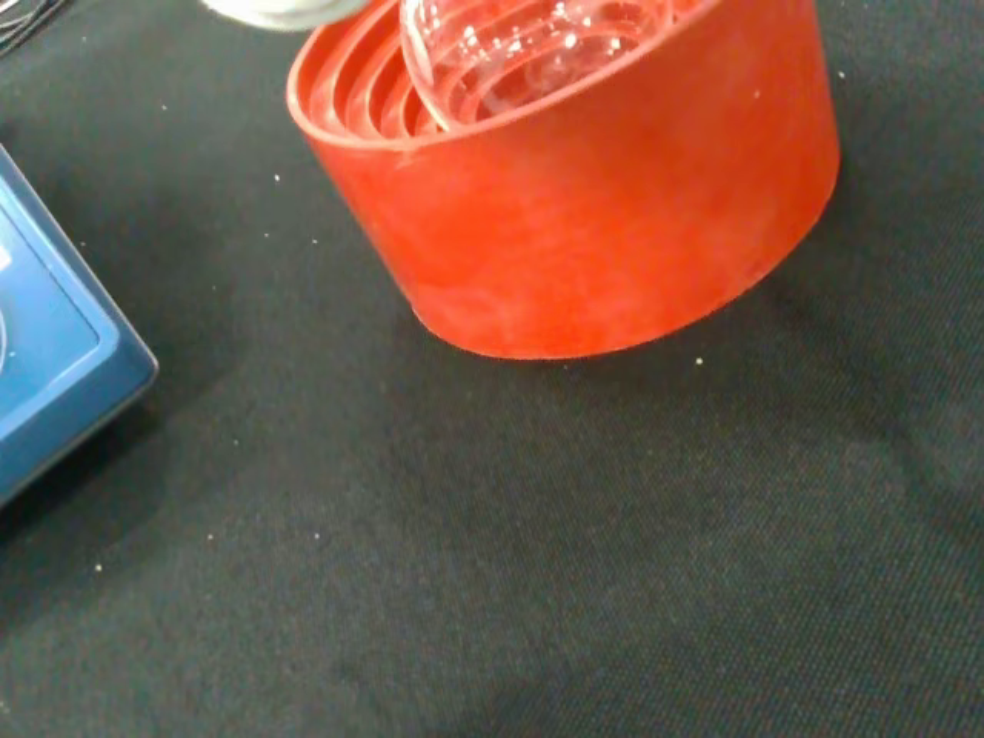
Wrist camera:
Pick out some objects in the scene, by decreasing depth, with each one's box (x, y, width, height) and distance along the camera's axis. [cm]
- blue device: [0, 146, 157, 361]; 18.6 cm
- red plastic flask stand: [288, 0, 551, 358]; 14.6 cm

